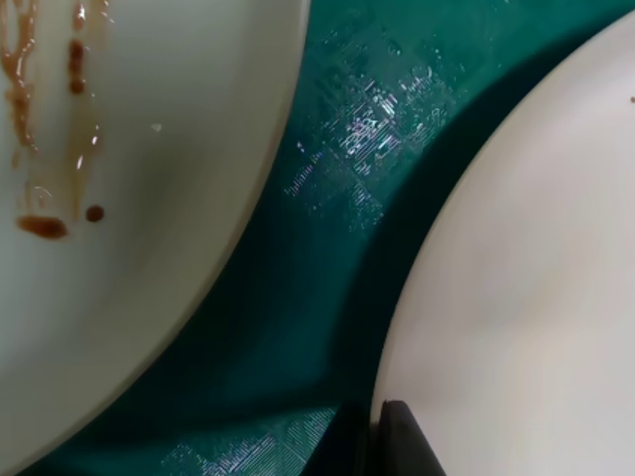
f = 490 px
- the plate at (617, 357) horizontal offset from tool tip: right 5.8cm
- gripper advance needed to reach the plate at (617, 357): 2.0cm
